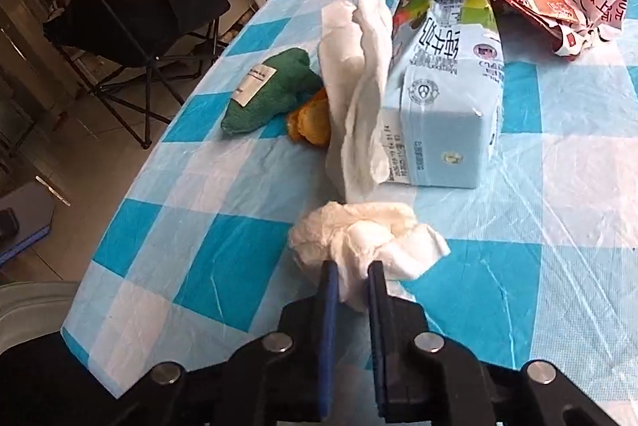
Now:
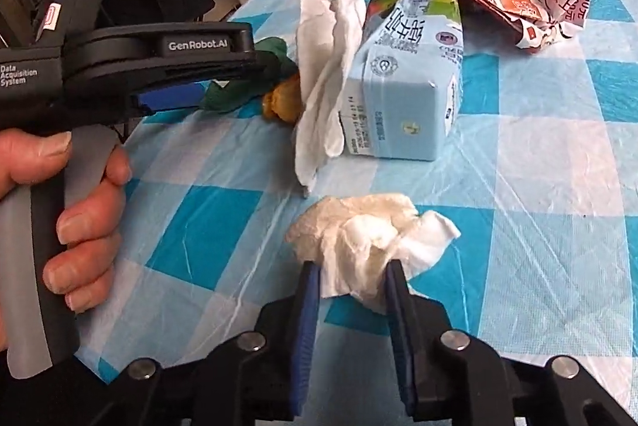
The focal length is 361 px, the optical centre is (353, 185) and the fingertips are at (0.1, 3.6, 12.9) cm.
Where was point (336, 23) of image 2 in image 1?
[363, 34]
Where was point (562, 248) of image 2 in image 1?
[611, 285]
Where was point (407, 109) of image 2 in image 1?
[449, 139]
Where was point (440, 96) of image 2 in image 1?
[485, 124]
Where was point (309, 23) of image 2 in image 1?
[332, 37]
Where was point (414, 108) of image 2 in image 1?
[456, 137]
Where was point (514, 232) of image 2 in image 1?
[563, 270]
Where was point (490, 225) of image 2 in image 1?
[538, 263]
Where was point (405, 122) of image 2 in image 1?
[446, 151]
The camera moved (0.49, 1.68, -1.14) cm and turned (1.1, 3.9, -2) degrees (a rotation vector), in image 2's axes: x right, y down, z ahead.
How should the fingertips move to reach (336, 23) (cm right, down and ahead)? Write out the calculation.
In image 1: (363, 34)
Lens distortion: too large to triangulate
Depth by eye ≈ 13.1 cm
Right of the camera ≈ -0.7 cm
Down from the camera ≈ -6.4 cm
From the fingertips = (right, down, depth) - fingertips = (-0.7, -6.4, 13.1) - (0.1, 3.6, 12.9) = (-0.8, -10.0, 0.2) cm
Would closing now pinch that exact spot? no
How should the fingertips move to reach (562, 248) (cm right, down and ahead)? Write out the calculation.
In image 1: (611, 285)
Lens distortion: too large to triangulate
Depth by eye ≈ 11.4 cm
Right of the camera ≈ 7.6 cm
Down from the camera ≈ 2.3 cm
From the fingertips = (right, down, depth) - fingertips = (7.6, 2.3, 11.4) - (0.1, 3.6, 12.9) = (7.5, -1.3, -1.5) cm
Would closing now pinch that exact spot? no
